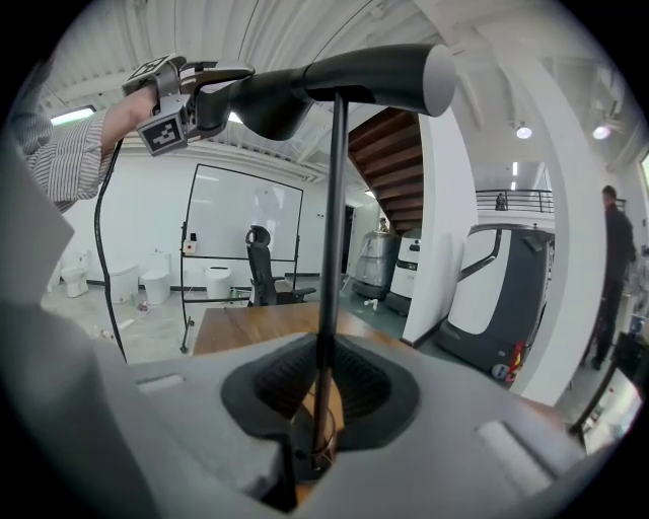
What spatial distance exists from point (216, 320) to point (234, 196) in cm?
135.1

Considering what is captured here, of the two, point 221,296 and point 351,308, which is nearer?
point 351,308

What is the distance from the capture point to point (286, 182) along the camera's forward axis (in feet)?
10.245

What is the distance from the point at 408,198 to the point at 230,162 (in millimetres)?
3411

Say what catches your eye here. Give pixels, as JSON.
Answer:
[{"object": "stem", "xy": [330, 224]}]

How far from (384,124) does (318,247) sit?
9.282ft

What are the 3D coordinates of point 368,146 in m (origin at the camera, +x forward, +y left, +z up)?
(2.001, -0.655, 1.737)

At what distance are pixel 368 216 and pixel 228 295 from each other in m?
3.540

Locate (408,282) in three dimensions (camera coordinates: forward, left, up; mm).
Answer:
(1697, -984, -277)

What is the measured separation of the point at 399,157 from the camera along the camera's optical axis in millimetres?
1832

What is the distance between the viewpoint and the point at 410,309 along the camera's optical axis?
1037 mm

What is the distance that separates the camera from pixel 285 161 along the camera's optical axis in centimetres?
254.7

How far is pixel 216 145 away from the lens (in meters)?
1.921

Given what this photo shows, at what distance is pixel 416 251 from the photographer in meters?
1.647

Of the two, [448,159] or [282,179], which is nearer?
[448,159]

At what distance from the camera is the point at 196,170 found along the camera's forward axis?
107.2 centimetres

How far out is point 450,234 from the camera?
115.6 centimetres

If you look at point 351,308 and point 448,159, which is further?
point 351,308
